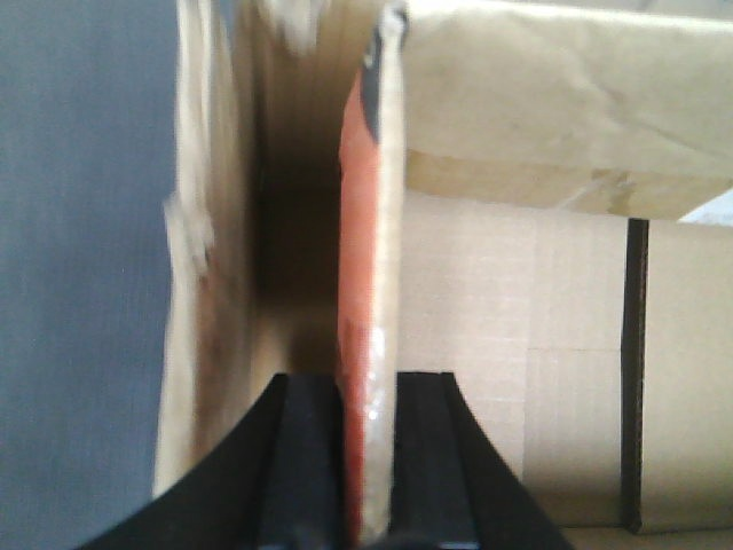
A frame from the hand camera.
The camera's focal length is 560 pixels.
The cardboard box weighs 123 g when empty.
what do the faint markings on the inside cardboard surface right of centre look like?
There are faint straight lines and creases running across it.
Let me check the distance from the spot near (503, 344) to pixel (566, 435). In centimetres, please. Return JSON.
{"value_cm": 5.5}
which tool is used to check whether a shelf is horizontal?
a spirit level
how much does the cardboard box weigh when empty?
The cardboard box weighs 123 g when empty.
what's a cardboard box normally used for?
It's normally used for storing, packing or shipping things.
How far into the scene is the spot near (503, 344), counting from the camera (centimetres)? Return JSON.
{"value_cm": 28.3}
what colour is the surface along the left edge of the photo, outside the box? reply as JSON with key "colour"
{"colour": "blue-grey"}
